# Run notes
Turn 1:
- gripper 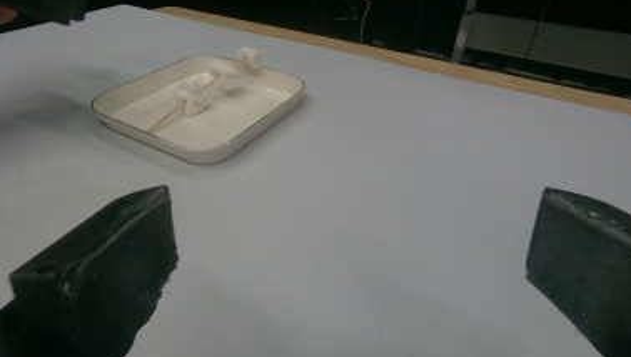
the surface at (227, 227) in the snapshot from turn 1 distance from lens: 225 millimetres.
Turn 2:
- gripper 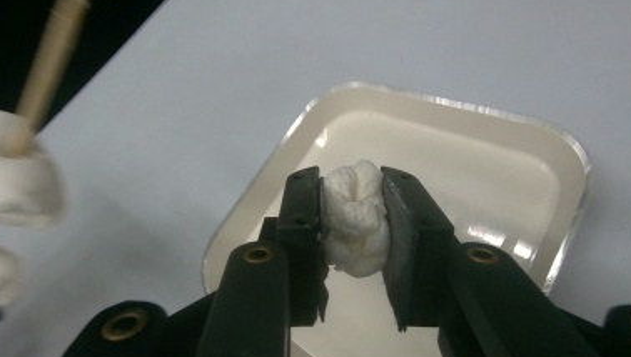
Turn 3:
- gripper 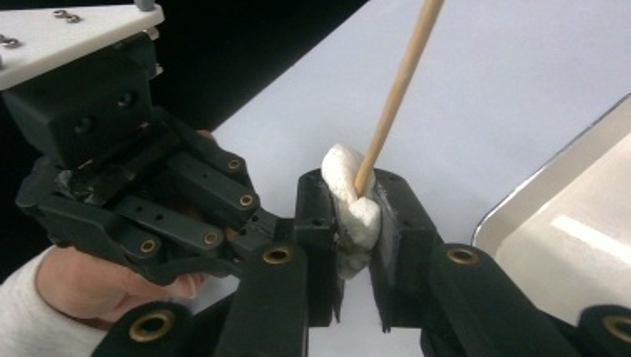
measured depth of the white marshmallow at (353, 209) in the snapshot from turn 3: 92 millimetres.
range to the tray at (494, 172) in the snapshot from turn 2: 177 millimetres.
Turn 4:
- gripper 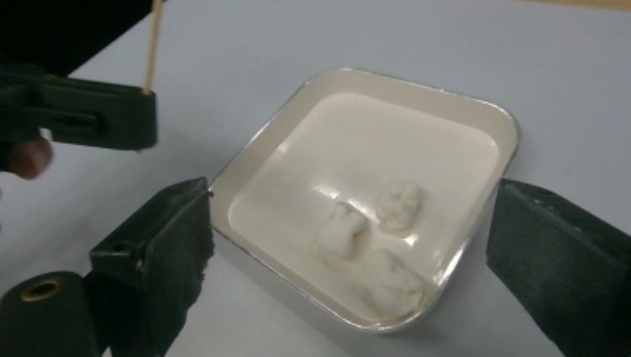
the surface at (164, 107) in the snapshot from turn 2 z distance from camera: 326 millimetres.
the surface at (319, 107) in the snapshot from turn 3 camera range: 364 millimetres.
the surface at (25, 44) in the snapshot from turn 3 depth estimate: 107 millimetres.
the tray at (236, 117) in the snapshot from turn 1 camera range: 327 millimetres.
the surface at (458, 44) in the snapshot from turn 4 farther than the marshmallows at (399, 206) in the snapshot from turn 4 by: 79 millimetres.
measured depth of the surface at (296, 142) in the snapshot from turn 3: 351 millimetres.
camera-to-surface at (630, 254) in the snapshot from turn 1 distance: 64 millimetres.
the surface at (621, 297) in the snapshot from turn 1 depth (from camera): 66 millimetres.
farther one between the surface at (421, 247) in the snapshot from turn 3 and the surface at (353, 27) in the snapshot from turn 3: The surface at (353, 27) in the snapshot from turn 3.
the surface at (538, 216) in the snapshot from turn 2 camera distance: 159 millimetres.
